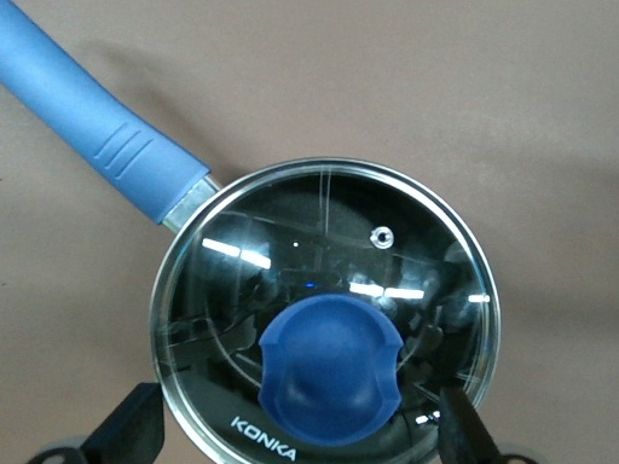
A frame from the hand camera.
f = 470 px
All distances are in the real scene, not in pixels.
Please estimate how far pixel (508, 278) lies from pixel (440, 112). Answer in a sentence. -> The segment joining pixel (508, 278) and pixel (440, 112) has a length of 12.0 centimetres.
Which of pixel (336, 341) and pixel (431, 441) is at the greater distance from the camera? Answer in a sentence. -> Of pixel (336, 341) and pixel (431, 441), the one farther from the camera is pixel (431, 441).
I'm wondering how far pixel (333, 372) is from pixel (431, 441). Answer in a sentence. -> Taking depth into account, pixel (431, 441) and pixel (333, 372) are 7.7 centimetres apart.
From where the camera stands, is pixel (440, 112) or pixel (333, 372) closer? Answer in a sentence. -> From the camera's viewpoint, the closer of pixel (440, 112) and pixel (333, 372) is pixel (333, 372).
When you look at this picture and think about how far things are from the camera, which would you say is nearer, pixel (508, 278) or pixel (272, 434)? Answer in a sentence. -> When pixel (508, 278) and pixel (272, 434) are compared by distance to the camera, the closer is pixel (272, 434).
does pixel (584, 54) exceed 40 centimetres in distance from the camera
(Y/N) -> N
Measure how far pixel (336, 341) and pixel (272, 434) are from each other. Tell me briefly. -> The 3D distance between pixel (336, 341) and pixel (272, 434) comes to 6.9 centimetres.
